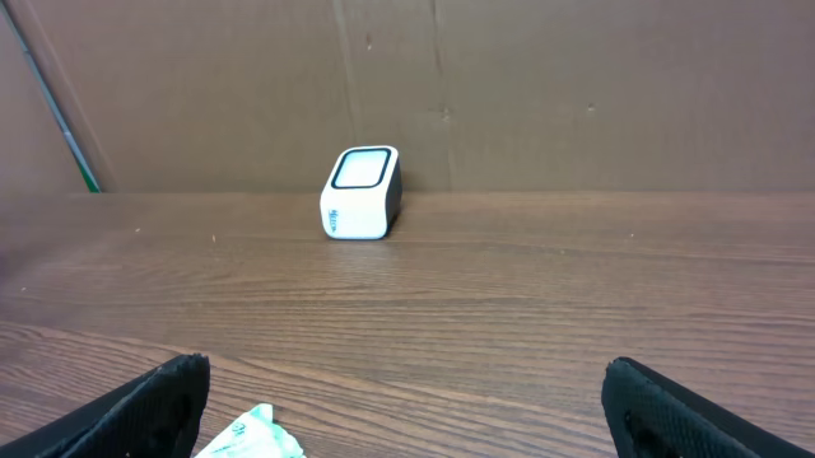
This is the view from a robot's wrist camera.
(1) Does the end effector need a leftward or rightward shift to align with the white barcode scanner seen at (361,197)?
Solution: left
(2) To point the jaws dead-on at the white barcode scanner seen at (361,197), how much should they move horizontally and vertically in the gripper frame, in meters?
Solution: 0.057 meters to the left / 0.111 meters down
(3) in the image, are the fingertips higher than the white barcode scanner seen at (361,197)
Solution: no
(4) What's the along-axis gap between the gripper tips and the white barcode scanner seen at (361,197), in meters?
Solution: 0.415 meters
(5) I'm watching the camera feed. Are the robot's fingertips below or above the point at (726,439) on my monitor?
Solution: above
